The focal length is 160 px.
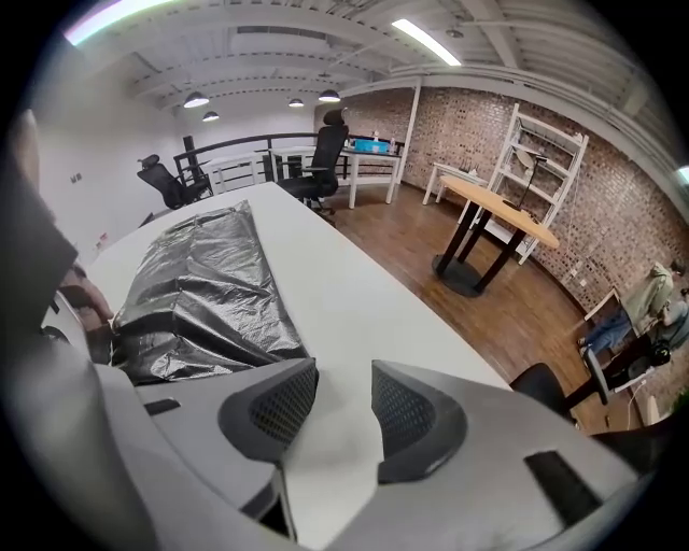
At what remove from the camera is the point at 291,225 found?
26.2 cm

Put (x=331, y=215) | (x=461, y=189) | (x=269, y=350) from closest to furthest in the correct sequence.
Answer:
(x=269, y=350), (x=461, y=189), (x=331, y=215)

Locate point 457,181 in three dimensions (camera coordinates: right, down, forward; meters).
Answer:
(0.867, -0.764, 1.025)

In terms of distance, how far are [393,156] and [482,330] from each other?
224.0cm

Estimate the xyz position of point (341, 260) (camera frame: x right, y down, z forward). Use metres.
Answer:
(-0.006, -0.022, 0.207)

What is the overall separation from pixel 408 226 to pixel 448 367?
2080 millimetres

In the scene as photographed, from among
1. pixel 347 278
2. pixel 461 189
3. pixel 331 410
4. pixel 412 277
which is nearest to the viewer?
pixel 331 410

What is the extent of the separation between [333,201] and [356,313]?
2482 millimetres

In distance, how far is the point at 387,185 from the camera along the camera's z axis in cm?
323.6

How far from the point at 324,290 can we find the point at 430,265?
1.514 metres

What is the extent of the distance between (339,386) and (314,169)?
4.829 ft

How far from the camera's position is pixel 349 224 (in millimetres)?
1850

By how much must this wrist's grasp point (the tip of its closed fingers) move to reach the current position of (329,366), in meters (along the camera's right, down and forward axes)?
(-0.006, 0.015, 0.009)

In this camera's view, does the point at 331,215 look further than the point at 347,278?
Yes

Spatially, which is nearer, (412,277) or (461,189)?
(461,189)

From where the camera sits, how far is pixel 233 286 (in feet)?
0.522

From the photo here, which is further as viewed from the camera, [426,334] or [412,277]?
[412,277]

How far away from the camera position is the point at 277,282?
0.171 metres

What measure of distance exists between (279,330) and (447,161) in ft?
12.621

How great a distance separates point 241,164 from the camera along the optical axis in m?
1.512

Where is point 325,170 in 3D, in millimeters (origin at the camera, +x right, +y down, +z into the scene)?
(-179, -912, 1224)

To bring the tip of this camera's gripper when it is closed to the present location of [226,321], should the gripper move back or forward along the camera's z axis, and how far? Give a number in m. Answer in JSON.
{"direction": "forward", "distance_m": 0.024}

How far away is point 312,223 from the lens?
0.895 feet

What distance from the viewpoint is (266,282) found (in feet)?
0.556

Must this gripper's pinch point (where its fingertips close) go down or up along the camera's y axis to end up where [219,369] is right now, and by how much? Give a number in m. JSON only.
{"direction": "down", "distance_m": 0.020}

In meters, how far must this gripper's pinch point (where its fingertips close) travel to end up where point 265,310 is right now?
0.084

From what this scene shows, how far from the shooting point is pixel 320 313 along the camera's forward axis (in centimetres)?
14.9
